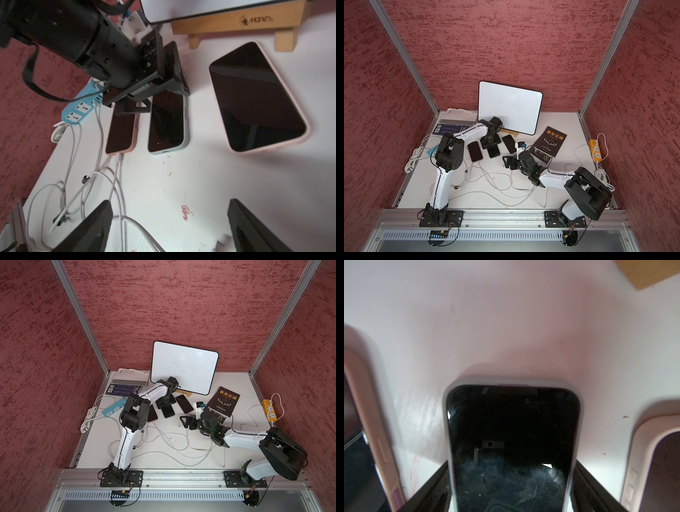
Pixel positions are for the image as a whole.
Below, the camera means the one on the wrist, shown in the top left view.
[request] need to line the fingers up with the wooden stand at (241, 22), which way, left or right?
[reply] Confirmed: right.
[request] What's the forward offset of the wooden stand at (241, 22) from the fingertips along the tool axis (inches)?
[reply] That'd be 5.6 inches.
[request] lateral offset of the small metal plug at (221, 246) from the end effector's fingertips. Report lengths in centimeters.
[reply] 5.1 centimeters right to line up with the small metal plug at (221, 246).
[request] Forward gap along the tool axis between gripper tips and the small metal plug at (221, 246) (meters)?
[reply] Looks like 0.016 meters.
